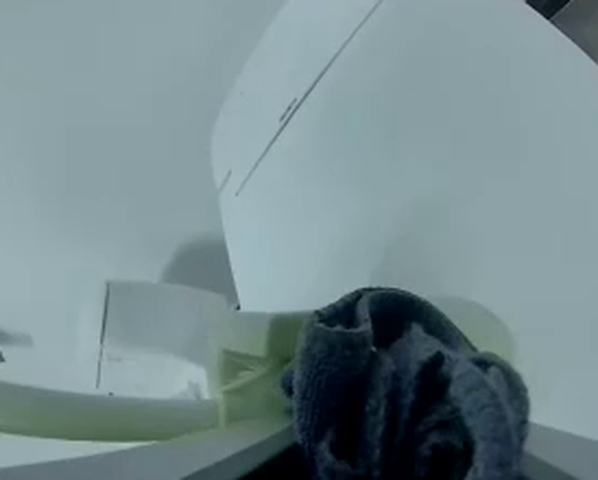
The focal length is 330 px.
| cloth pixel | column 402, row 417 |
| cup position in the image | Not found. |
